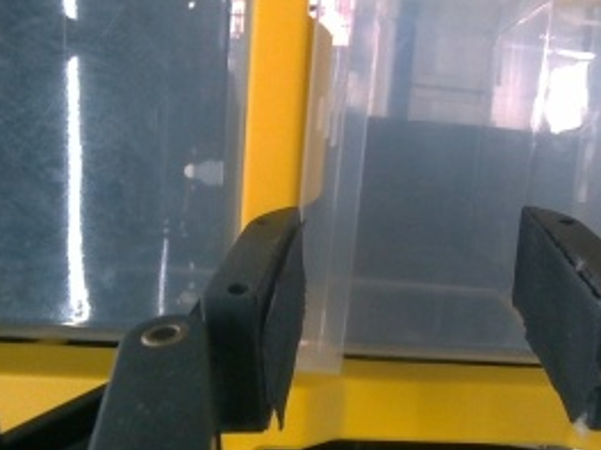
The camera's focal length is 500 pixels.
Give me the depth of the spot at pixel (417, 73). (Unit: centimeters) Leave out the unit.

11.3

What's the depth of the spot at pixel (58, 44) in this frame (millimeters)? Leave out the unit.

115

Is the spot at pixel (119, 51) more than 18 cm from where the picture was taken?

no

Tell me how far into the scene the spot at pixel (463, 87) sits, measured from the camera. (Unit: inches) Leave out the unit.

4.4

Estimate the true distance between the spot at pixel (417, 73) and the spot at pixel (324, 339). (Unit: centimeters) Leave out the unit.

6.4

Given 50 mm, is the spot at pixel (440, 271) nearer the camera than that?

no

